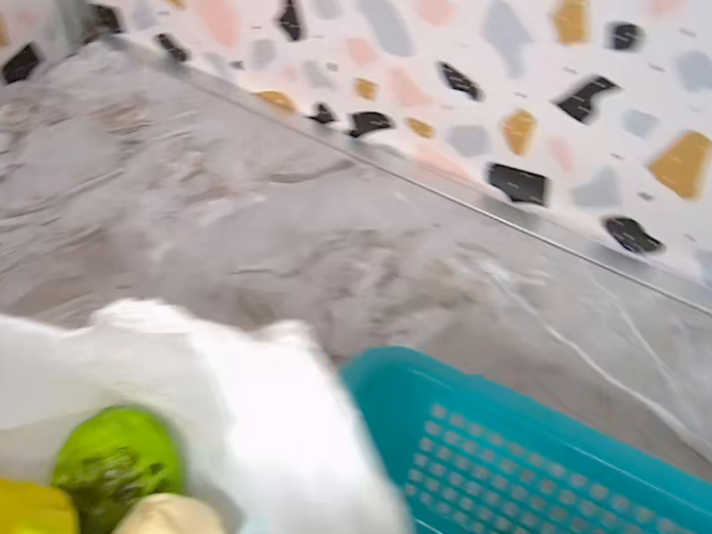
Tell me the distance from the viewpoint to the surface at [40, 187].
Roughly 56 centimeters
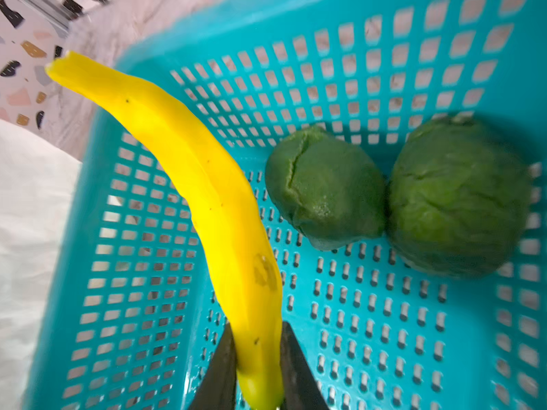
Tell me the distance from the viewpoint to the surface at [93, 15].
Roughly 43 centimeters
